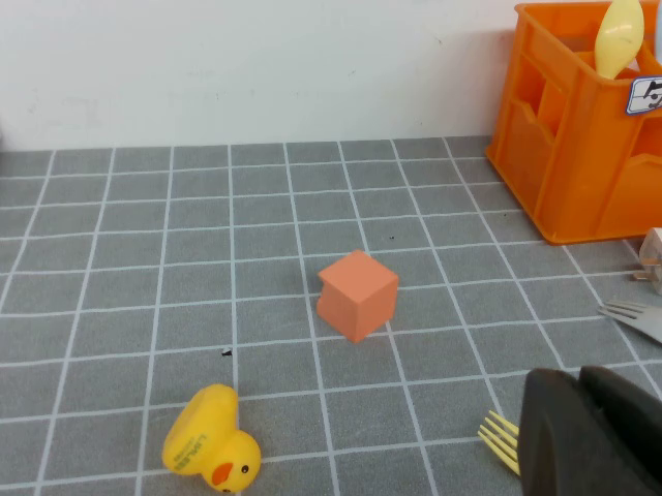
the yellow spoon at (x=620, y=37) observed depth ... 44.4 centimetres
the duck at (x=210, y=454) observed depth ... 30.6 centimetres
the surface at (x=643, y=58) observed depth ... 46.2 centimetres
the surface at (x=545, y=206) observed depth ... 47.8 centimetres
